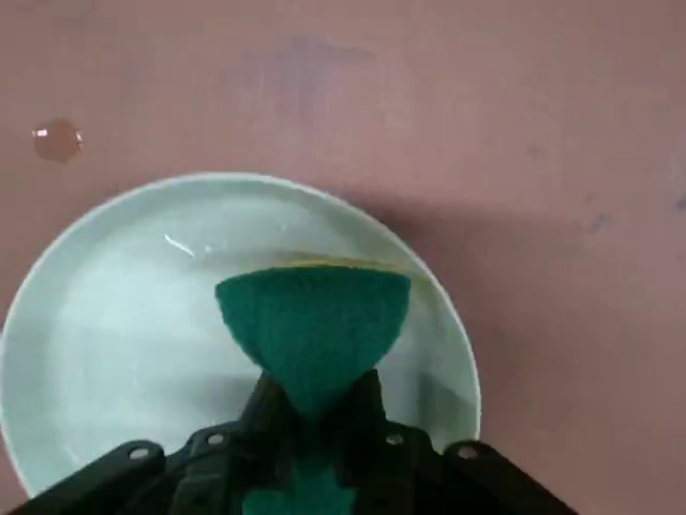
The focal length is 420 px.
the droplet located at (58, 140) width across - 19 mm
